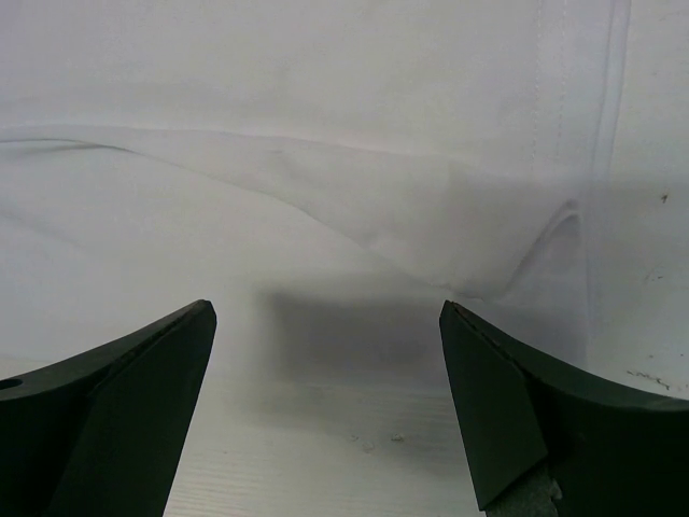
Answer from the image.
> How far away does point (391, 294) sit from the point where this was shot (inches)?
6.6
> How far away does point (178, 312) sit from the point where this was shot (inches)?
5.0
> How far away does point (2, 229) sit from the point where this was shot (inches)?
8.3
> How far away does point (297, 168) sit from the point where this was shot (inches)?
6.4
